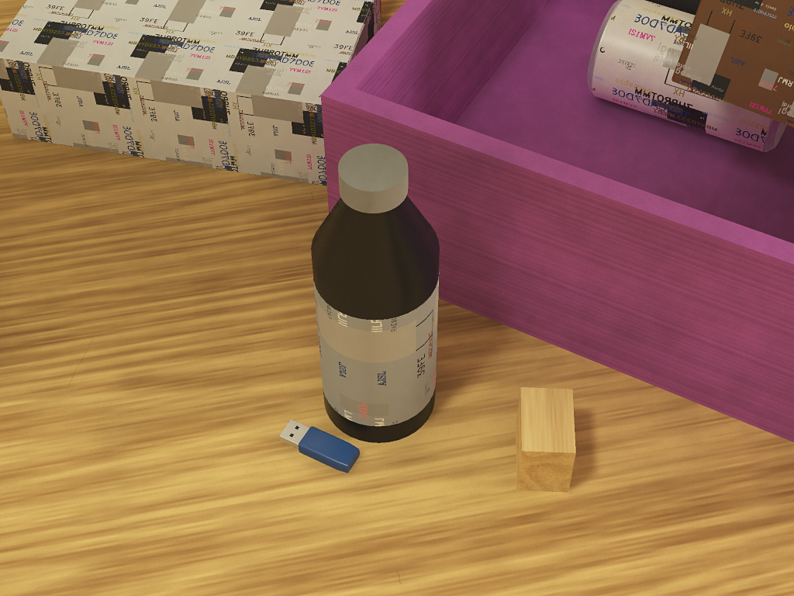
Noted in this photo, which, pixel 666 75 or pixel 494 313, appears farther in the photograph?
pixel 666 75

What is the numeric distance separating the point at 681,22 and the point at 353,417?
32.8 centimetres

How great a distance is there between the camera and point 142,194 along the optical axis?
0.748 m

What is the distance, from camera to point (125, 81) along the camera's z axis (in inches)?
28.47

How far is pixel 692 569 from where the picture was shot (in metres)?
0.580

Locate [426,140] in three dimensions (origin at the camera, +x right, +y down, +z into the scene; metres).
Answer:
(0.015, -0.078, 0.608)

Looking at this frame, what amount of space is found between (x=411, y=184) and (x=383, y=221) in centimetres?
11.2

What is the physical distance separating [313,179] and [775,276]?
0.303 m

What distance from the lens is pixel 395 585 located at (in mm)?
575

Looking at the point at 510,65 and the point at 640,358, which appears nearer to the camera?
the point at 640,358

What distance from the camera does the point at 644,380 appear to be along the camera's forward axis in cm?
65.2

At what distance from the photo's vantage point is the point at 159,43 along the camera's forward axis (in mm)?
739

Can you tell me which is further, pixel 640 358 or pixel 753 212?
pixel 753 212

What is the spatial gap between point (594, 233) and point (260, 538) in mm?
220

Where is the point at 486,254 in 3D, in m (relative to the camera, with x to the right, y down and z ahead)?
(0.047, -0.023, 0.645)

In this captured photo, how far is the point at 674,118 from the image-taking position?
0.760 meters

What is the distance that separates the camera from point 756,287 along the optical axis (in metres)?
0.566

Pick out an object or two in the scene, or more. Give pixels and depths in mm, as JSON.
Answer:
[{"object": "block", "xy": [545, 439], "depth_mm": 586}, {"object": "plug", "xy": [320, 445], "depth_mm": 618}]
